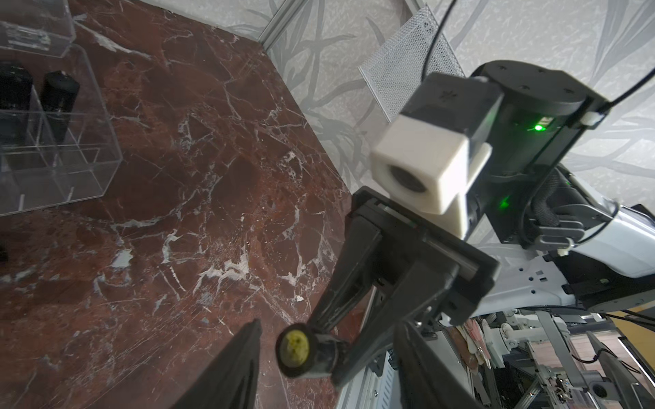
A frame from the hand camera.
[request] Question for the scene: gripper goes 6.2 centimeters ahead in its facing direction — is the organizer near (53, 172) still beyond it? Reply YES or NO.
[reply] YES
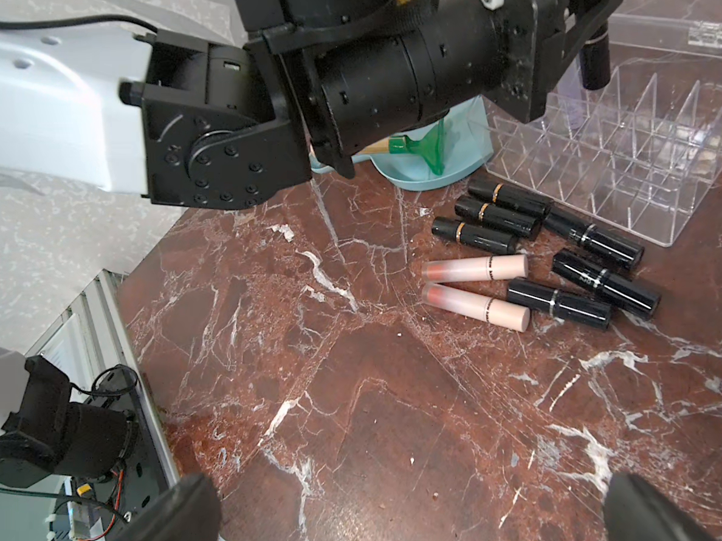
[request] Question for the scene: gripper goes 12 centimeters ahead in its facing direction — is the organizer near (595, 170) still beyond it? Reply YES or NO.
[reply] YES
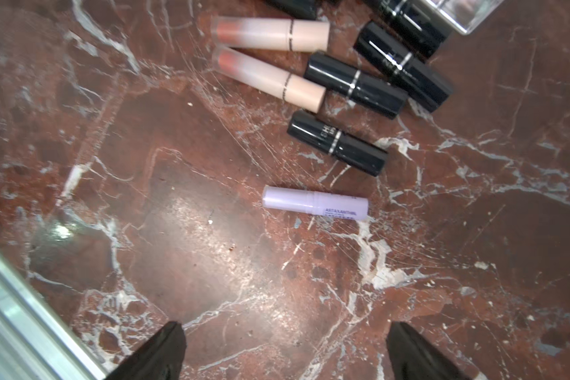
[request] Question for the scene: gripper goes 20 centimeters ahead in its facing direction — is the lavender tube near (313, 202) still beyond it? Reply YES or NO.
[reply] NO
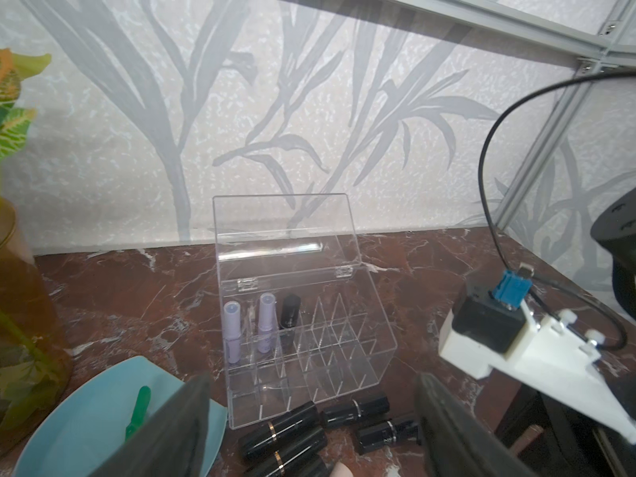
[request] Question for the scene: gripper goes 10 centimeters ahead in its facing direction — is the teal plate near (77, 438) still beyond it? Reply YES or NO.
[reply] NO
